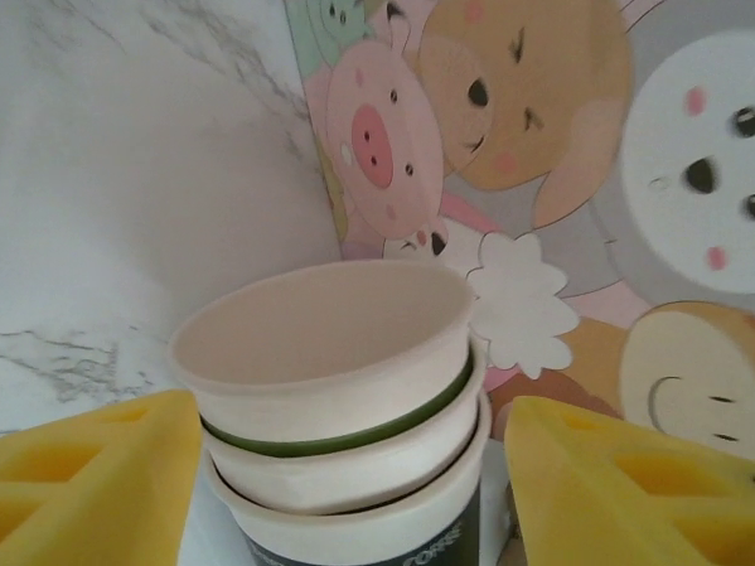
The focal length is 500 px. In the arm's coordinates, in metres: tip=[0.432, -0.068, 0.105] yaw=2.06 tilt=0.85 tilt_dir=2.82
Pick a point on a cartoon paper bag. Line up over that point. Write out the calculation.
Cartoon paper bag: pixel (553, 130)
Going straight down, the gripper lands at: (181, 356)
Error right in the picture ≈ 0.055 m
Error up in the picture ≈ 0.065 m
Picture right, in the arm's axes = (cos(yaw), sin(yaw)) = (cos(2.06), sin(2.06)) = (-0.470, 0.883)
Picture up, in the arm's axes = (-sin(yaw), cos(yaw)) = (-0.883, -0.470)
Move = error right × picture right + error up × picture up = 0.055 × (-0.470, 0.883) + 0.065 × (-0.883, -0.470) = (-0.083, 0.018) m
Target = tip + move = (0.432, -0.068) + (-0.083, 0.018) = (0.349, -0.050) m
Length of the move = √((-0.083)² + 0.018²) = 0.085 m
Already lined up (within 0.02 m)? 0.085 ≥ 0.02, so no
